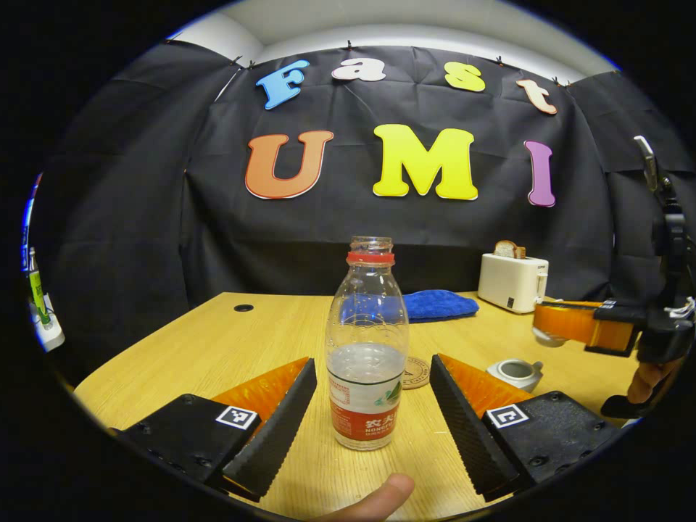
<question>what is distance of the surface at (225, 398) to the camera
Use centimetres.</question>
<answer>It's roughly 8.5cm from the lens.</answer>
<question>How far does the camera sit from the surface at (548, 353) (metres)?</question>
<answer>Around 0.252m.</answer>
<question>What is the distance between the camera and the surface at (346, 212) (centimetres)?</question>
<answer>Looks like 64.2cm.</answer>
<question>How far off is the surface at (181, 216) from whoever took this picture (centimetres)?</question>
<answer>Its depth is about 61.0cm.</answer>
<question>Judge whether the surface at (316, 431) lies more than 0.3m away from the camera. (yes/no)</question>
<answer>no</answer>
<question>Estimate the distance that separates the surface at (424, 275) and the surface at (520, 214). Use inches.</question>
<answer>Close to 16.2in.</answer>
